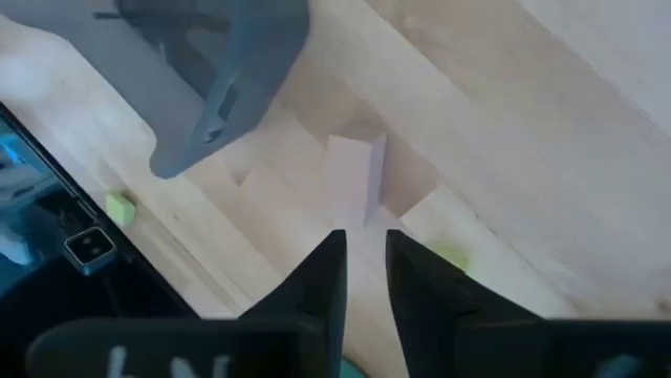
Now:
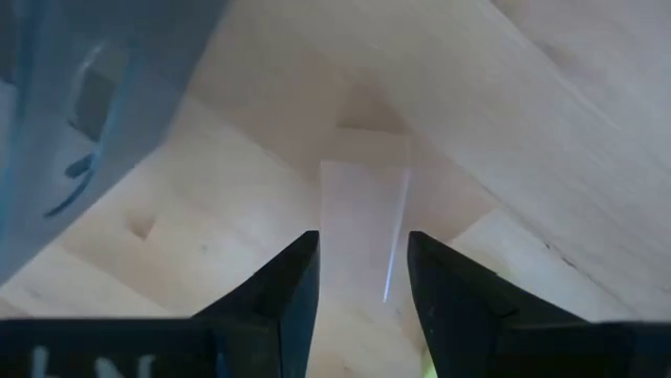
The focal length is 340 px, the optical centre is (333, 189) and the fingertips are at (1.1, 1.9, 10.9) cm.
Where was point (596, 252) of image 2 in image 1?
[509, 224]
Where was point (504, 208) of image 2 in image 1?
[447, 183]
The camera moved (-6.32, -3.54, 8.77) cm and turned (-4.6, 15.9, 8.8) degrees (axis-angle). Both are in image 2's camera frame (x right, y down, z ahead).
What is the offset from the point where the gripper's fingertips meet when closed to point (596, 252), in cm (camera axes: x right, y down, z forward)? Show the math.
Match in image 1: (509, 224)
Lens distortion: small
With the camera's turn undone = (509, 224) rotated by (4.6, -15.9, -8.8) degrees = (403, 177)
Parallax in x = 403 - 596 = -193 px
Pixels from centre = 403 - 333 = 70 px
Depth = (focal length * move right - pixels from centre * move ahead) / parallax = (340 * (-6.32) - 70 * 8.77) / (-193) = (-2148.8 - 613.9) / (-193) = -2762.7 / (-193) = 14.3 cm
Right of the camera = (x - centre x) * depth / focal length = (596 - 333) * 14.3 / 340 = 11.1 cm
Down from the camera = (y - centre y) * depth / focal length = (252 - 189) * 14.3 / 340 = 2.6 cm
Offset = (right, down, depth) - fingertips = (11.1, 2.6, 14.3) - (1.1, 1.9, 10.9) = (10.0, 0.7, 3.4) cm
Between the fingers? no
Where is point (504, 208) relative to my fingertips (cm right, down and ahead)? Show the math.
Match in image 1: (447, 183)
Lens distortion: small
With the camera's turn undone = (447, 183) rotated by (4.6, -15.9, -8.8) degrees = (345, 147)
Parallax in x = 345 - 504 = -159 px
Pixels from centre = 345 - 333 = 12 px
Depth = (focal length * move right - pixels from centre * move ahead) / parallax = (340 * (-6.32) - 12 * 8.77) / (-159) = (-2148.8 - 105.24) / (-159) = -2254.04 / (-159) = 14.2 cm
Right of the camera = (x - centre x) * depth / focal length = (504 - 333) * 14.2 / 340 = 7.1 cm
Down from the camera = (y - centre y) * depth / focal length = (208 - 189) * 14.2 / 340 = 0.8 cm
Offset = (right, down, depth) - fingertips = (7.1, 0.8, 14.2) - (1.1, 1.9, 10.9) = (6.0, -1.1, 3.3) cm
Between the fingers? no
